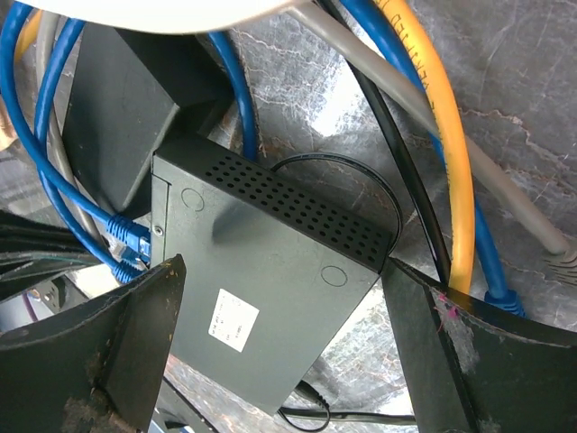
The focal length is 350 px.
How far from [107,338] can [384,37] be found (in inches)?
4.60

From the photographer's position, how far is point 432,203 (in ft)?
0.448

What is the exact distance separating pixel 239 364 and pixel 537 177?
0.172m

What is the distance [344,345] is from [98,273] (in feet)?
0.858

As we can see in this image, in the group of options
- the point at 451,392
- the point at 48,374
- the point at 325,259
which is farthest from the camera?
the point at 325,259

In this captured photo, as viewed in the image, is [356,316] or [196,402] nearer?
[356,316]

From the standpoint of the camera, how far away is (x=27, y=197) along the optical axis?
0.356 meters

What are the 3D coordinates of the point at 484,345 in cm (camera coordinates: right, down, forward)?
(4.2, 2.7, 7.4)

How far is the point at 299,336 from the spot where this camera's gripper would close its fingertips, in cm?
3.9

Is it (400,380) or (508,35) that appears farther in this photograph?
(400,380)

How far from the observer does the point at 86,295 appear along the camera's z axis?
397 mm

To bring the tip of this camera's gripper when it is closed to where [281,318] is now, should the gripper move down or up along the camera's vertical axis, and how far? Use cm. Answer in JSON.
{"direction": "down", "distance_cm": 2.6}

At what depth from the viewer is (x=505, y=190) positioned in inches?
4.45

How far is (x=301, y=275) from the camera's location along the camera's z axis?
5.58 inches

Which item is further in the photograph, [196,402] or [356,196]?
[196,402]

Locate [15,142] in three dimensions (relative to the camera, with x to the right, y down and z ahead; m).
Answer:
(-0.237, -0.066, 0.305)

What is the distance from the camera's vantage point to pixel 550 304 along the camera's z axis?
129 millimetres

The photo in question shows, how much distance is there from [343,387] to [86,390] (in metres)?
0.174

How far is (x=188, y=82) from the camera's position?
0.146 m

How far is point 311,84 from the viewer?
142 mm

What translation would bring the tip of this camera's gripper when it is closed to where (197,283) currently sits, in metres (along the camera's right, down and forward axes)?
(-0.042, 0.012, 0.023)

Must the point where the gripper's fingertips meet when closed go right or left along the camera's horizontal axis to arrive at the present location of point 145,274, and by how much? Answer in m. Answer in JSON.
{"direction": "left", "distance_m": 0.047}

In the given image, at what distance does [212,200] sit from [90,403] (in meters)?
0.078

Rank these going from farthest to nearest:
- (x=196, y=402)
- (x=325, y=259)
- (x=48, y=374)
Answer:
(x=196, y=402) → (x=325, y=259) → (x=48, y=374)

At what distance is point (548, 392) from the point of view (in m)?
0.058

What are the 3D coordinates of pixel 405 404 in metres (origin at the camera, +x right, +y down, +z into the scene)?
(0.066, 0.104, 0.194)

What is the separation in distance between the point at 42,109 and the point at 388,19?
0.167 m
